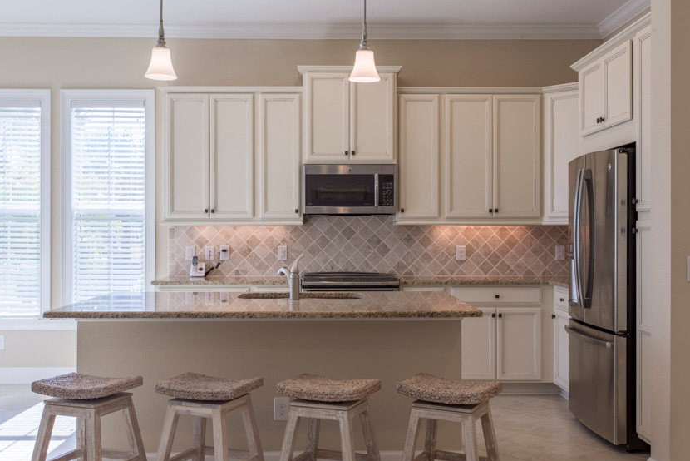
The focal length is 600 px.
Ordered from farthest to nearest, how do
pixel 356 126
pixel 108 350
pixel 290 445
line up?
1. pixel 356 126
2. pixel 108 350
3. pixel 290 445

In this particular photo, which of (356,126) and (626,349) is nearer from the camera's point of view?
(626,349)

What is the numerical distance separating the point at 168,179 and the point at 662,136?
3.41 meters

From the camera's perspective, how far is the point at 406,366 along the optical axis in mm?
2908

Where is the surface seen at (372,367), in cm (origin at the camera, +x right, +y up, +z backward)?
(13, -66, -291)

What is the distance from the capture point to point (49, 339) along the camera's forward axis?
492cm

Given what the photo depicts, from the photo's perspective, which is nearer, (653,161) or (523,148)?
(653,161)

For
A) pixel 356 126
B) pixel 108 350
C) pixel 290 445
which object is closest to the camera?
pixel 290 445

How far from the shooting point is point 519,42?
199 inches

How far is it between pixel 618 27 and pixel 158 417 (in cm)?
437

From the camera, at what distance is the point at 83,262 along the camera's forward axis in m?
4.96

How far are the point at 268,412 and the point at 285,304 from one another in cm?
54

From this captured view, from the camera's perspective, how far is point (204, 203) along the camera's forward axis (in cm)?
468

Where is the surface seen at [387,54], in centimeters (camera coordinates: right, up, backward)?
(36, 147, -503)

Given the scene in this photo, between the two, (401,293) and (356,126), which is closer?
(401,293)

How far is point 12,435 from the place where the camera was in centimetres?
358

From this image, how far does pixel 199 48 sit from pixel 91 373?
3.05 meters

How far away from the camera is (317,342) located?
2912 mm

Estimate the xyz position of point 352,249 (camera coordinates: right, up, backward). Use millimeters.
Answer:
(66, -156, -5032)

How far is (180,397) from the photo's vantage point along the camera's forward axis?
2.35m

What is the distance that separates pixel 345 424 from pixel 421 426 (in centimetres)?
79

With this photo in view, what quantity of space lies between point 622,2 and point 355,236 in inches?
106

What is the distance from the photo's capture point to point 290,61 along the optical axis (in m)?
5.02
